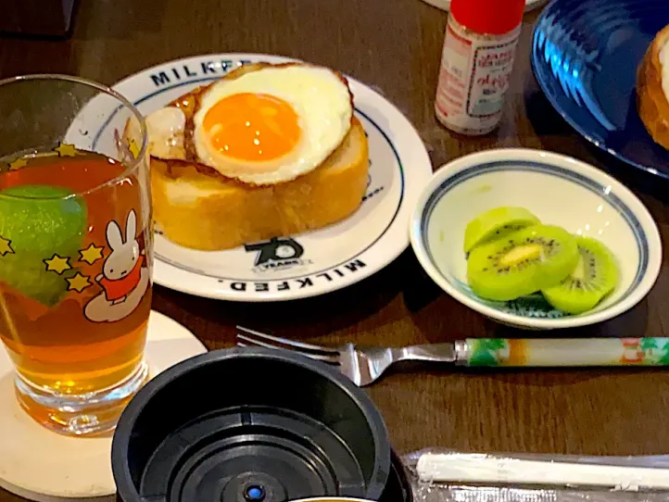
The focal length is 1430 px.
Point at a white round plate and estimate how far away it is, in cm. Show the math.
Pixel: (304, 249)
Edge pixels: (114, 88), (406, 230)
Span in pixels = sqrt((406 - 114)^2 + (230 - 88)^2) = 325 px
Real span ≈ 13.8 cm
Distance = focal length * real span / span in pixels = 1430 * 13.8 / 325 = 60.7 cm
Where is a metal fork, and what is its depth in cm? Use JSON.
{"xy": [482, 355], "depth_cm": 57.4}
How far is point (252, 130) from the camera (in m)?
0.609
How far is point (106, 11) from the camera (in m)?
0.700
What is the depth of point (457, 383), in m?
0.576
